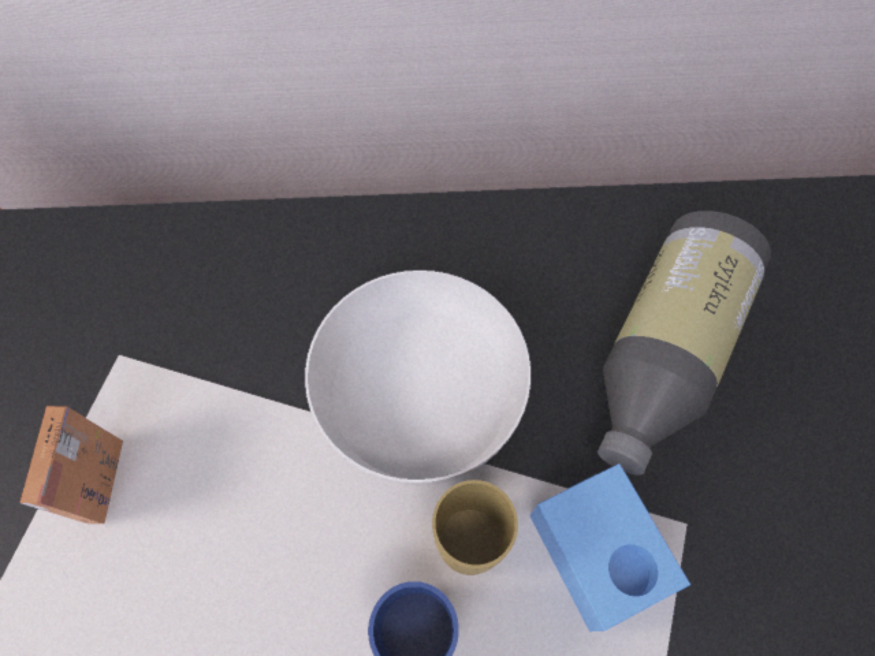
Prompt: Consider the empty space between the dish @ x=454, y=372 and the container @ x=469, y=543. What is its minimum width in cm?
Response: ~1.1 centimetres.

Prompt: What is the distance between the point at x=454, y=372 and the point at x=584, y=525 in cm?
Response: ~13.9 centimetres.

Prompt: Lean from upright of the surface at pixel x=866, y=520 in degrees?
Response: ~90°.

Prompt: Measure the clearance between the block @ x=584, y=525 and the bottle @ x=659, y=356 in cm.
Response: ~0.5 centimetres.

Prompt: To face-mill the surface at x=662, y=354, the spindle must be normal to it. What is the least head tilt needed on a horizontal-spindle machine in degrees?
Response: ~77°.

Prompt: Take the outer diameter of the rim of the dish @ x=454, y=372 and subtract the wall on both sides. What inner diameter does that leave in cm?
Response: ~14.0 centimetres.

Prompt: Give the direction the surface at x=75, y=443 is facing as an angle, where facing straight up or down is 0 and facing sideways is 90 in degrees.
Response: ~90°.

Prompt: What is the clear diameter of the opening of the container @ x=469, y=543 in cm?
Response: ~4.3 centimetres.

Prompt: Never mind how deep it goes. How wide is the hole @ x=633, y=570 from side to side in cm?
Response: ~2.8 centimetres.

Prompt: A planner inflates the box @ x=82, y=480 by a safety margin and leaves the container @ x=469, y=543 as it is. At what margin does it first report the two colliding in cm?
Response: ~21.3 centimetres.

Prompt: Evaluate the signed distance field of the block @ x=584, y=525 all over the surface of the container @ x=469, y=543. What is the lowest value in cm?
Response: ~1.9 centimetres.

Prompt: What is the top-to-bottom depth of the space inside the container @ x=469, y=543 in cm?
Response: ~7.4 centimetres.

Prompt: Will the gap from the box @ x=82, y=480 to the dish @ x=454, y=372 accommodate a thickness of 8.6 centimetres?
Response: Yes.

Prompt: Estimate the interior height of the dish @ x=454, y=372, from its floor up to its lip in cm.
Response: ~4.4 centimetres.

